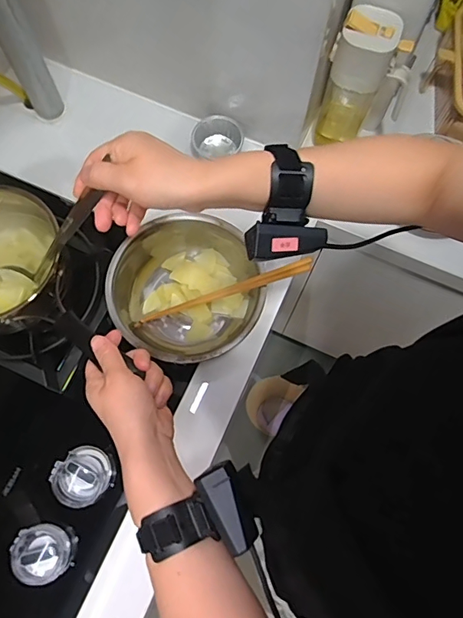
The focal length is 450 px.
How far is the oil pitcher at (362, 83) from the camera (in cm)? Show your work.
Edge pixels: (382, 7), (326, 144)
True size ≈ 21.5 cm
Size in the image = √((382 − 326)² + (144 − 7)²) = 148 px
Distance = focal length × true size / size in the image = 450 × 21.5 / 148 = 65.4 cm
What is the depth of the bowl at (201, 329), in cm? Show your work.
Edge pixels: (104, 290), (265, 291)
True size ≈ 22.6 cm
Size in the image = √((265 − 104)² + (291 − 290)²) = 161 px
Distance = focal length × true size / size in the image = 450 × 22.6 / 161 = 63.2 cm
